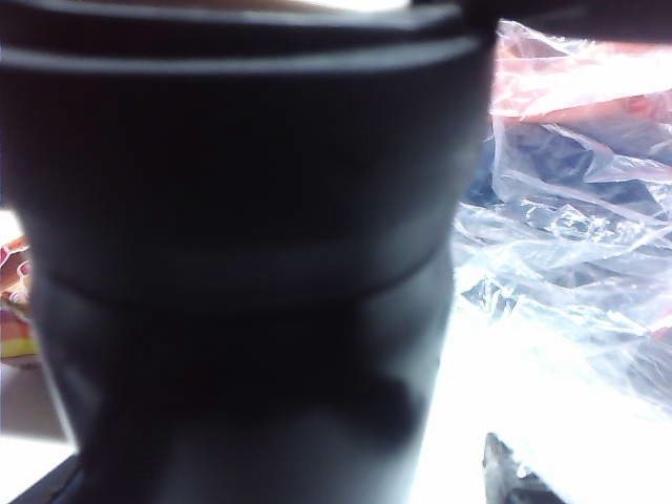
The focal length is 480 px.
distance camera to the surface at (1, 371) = 26.9 centimeters.
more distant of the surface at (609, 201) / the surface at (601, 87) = The surface at (609, 201).
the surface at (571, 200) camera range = 25.1 centimeters.
